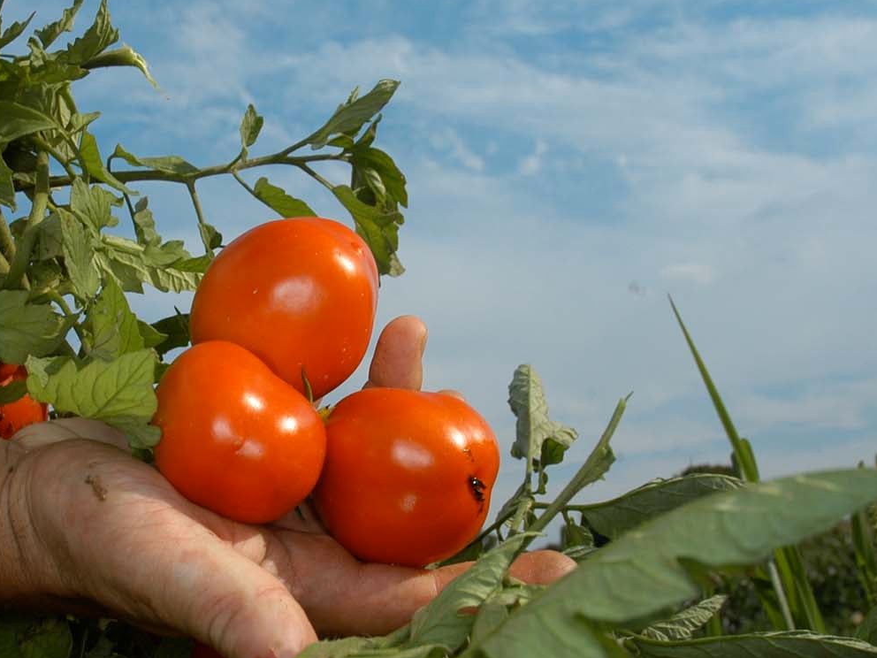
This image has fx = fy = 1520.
Checking the red tomato at 293,300 against the green leaf at 662,559, the farther from the camera turns out to be the red tomato.
Taking depth into account, the ripe tomato cluster at 274,419 and the green leaf at 662,559 are 0.208m apart.
The ripe tomato cluster at 274,419 is at a depth of 0.510m.
From the lens, point 225,438 is about 0.499m away.
Of point 425,571 and point 579,623, the camera is farther from point 425,571.
The depth of point 663,563 is 0.320m.
